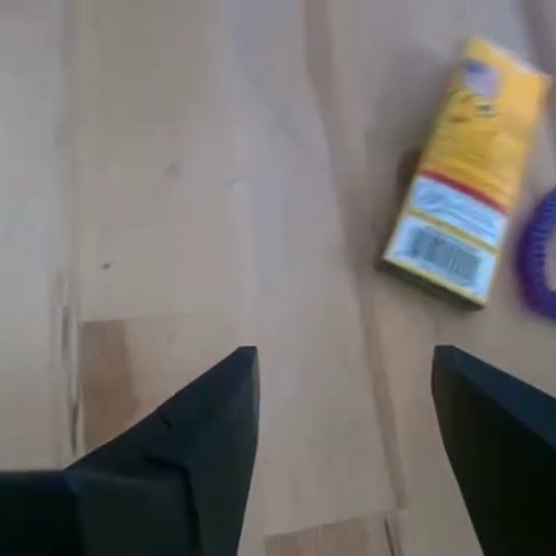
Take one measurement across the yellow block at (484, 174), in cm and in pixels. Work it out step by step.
Actual span ≈ 3.6 cm
Opposite edges: (422, 151), (521, 188)
Apparent span = √((521 − 422)² + (188 − 151)²) = 106 px
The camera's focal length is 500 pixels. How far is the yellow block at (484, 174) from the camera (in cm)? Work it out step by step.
Distance = focal length × actual span ÷ apparent span = 500 × 3.6 ÷ 106 = 17.0 cm
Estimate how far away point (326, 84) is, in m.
0.18
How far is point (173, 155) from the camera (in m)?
0.15
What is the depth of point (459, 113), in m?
0.17
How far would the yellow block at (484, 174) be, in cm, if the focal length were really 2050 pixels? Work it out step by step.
Distance = focal length × actual span ÷ apparent span = 2050 × 3.6 ÷ 106 = 69.6 cm
